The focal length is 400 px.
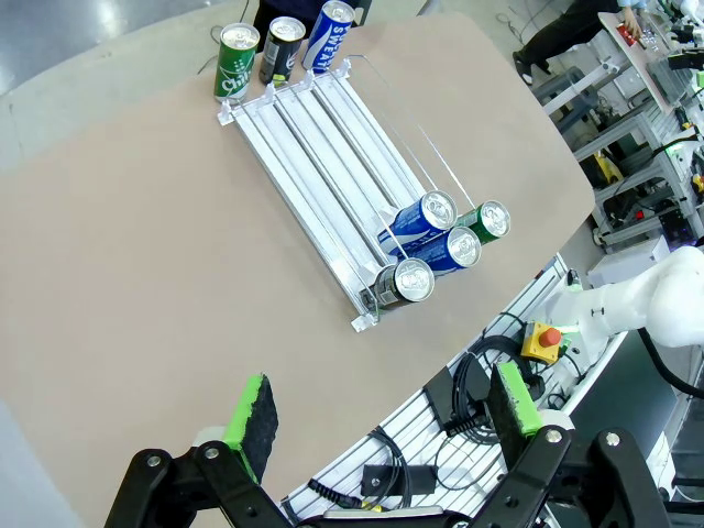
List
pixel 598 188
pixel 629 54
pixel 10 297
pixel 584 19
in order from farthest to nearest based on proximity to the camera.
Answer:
pixel 598 188
pixel 584 19
pixel 629 54
pixel 10 297

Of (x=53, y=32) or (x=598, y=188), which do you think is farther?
(x=598, y=188)

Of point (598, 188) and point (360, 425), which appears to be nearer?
point (360, 425)

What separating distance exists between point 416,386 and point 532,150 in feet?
1.886

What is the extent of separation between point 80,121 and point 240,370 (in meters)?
1.429

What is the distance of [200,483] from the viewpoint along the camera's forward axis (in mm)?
91

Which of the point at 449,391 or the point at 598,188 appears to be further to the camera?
the point at 598,188

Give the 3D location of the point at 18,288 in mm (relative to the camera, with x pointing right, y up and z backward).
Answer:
(-443, -27, -397)

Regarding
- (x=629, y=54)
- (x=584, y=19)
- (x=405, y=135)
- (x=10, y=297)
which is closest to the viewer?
(x=10, y=297)

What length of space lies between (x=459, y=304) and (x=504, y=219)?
0.571ft

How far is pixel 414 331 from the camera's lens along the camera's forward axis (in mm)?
589

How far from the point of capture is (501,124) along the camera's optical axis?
2.523 feet

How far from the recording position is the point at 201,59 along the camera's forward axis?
5.012ft

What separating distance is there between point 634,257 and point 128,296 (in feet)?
7.364

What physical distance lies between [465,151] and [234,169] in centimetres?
42.5

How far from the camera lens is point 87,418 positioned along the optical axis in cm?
40.1

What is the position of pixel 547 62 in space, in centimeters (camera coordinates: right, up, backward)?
(143.6, 151.5, -240.7)

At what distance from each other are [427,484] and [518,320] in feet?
1.363

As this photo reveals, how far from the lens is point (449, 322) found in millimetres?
615

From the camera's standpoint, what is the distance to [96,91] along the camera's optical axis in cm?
131.5

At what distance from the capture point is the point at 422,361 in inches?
22.97

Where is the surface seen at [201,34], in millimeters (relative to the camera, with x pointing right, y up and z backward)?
(-700, 1096, -1554)

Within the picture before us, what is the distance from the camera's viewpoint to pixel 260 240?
0.535 meters
